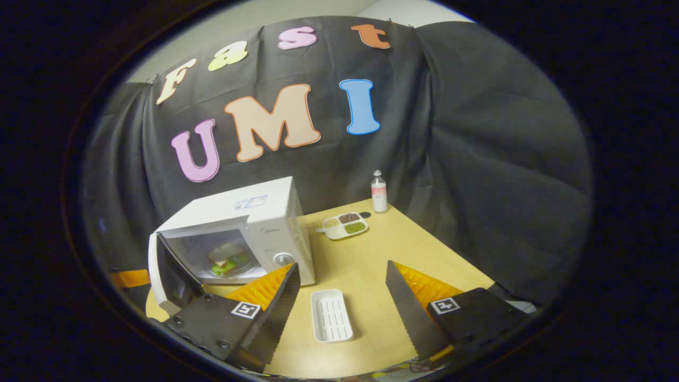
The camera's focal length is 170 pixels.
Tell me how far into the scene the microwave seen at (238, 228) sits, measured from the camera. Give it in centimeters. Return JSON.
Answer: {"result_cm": 30.4}
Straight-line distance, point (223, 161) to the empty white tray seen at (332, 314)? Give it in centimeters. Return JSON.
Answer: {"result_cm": 73.5}
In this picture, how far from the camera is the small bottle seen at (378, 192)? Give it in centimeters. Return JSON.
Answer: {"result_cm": 65.0}
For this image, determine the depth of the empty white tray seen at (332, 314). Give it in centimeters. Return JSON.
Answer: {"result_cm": 28.2}
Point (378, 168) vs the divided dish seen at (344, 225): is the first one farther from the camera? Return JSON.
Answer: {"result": true}
